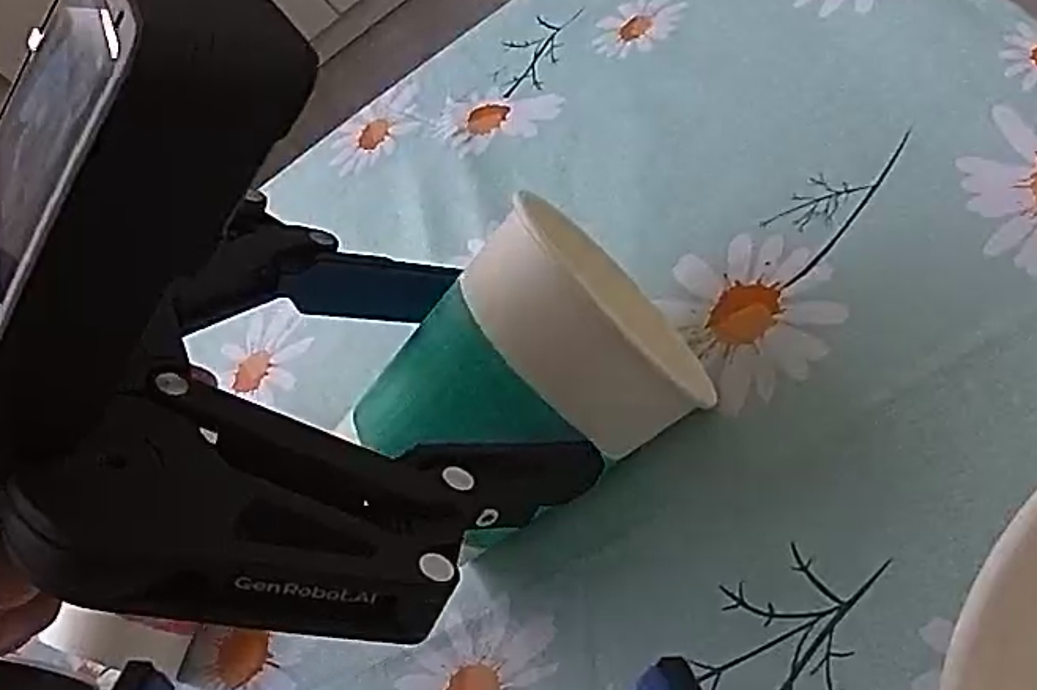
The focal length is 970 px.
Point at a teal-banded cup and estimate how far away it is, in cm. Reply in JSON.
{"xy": [541, 345], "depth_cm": 22.3}
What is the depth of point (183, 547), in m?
0.17
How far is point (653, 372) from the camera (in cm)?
22.1
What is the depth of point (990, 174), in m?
0.22
